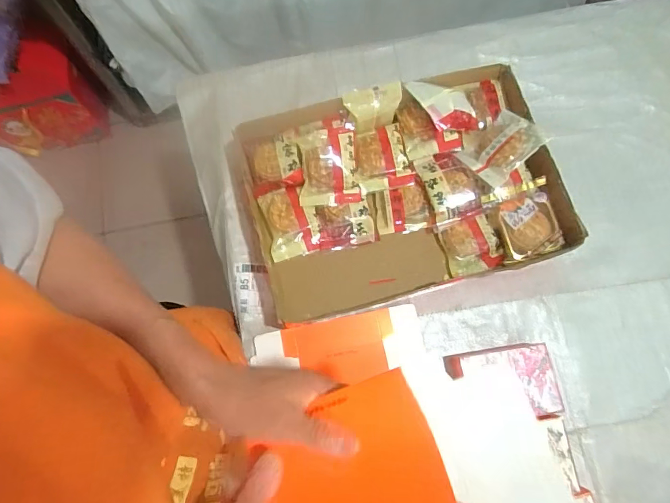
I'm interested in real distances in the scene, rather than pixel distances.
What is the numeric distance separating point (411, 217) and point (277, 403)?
0.480 metres

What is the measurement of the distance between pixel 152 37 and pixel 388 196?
2.994ft

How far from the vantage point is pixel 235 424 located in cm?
27.8

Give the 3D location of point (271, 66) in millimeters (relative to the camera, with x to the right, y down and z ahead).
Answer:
(-121, -352, 808)

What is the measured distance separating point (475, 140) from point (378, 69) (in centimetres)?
23.9

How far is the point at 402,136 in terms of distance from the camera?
2.356 ft

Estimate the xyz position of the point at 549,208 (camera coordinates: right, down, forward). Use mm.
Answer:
(341, -69, 661)

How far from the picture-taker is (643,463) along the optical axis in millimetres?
608

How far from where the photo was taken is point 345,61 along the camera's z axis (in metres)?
0.809

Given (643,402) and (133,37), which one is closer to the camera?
(643,402)

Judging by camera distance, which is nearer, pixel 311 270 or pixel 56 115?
pixel 311 270

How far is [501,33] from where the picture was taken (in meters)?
0.826

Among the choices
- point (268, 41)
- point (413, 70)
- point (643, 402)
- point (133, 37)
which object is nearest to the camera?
point (643, 402)

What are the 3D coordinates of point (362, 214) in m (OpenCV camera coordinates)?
(0.046, -0.062, 0.701)

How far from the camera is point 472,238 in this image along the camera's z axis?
684 mm

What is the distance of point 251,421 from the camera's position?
279mm

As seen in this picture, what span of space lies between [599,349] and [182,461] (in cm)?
62.4

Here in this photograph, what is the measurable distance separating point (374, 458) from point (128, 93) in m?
1.476

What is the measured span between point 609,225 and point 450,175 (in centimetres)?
29.4

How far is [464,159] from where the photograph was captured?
2.316 ft

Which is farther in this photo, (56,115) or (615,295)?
(56,115)

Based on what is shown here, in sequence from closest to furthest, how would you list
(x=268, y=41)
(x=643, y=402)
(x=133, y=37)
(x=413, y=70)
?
(x=643, y=402) → (x=413, y=70) → (x=133, y=37) → (x=268, y=41)

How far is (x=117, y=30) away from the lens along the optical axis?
1.158m
